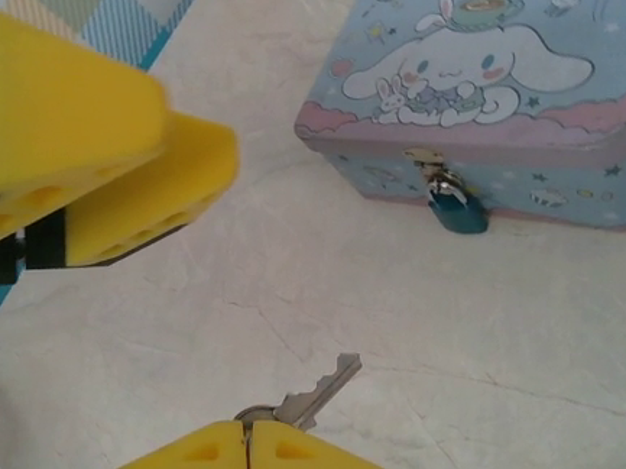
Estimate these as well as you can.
Operator: If each half of the frame held a separate inventory, which half's inventory, right or left, would contain the padlock?
Robot: right
Operator: If the photo were flipped vertically, which side would the padlock be on, right or left?
Robot: right
